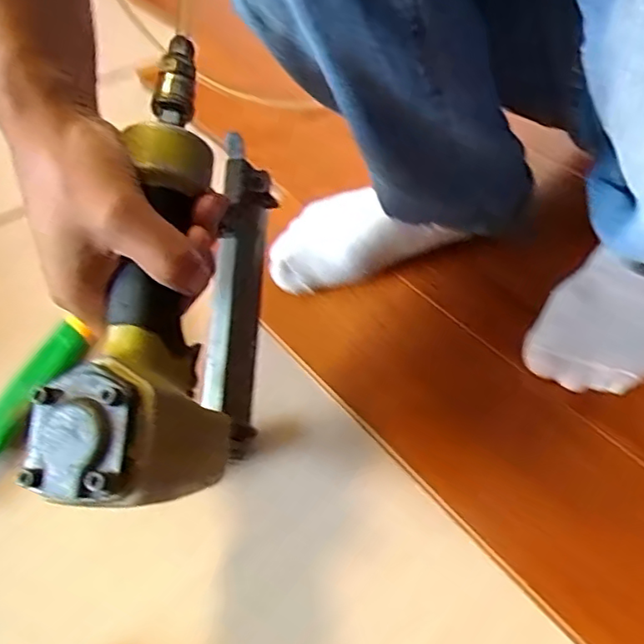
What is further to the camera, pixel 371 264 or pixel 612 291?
pixel 371 264

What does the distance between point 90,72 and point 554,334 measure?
1.154ft

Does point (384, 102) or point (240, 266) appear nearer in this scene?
point (384, 102)

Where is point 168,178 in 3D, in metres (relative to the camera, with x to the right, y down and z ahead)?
(-0.081, -0.075, 0.315)

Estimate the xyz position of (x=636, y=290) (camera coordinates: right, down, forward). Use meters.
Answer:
(0.247, -0.024, 0.452)

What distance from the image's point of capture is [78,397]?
260mm

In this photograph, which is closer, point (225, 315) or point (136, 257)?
point (136, 257)

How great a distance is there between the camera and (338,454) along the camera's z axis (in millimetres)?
438

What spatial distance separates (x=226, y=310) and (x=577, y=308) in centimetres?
26.5

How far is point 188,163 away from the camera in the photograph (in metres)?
0.323

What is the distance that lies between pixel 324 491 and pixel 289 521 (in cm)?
3.3

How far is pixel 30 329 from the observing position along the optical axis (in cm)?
77.4

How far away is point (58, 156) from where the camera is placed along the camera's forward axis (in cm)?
27.7

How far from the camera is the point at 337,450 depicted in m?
0.439

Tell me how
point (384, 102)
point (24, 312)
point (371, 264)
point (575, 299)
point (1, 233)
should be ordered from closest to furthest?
point (384, 102) < point (575, 299) < point (371, 264) < point (1, 233) < point (24, 312)

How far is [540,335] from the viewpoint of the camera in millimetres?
445

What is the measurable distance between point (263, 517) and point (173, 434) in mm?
149

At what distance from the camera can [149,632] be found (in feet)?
1.126

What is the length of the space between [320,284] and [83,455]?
0.292 metres

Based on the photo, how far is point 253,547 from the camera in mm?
389

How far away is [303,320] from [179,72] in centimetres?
22.5

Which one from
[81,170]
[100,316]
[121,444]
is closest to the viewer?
[121,444]

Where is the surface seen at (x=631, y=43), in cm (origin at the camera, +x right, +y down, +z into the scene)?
(8.1, -7.3, 15.2)
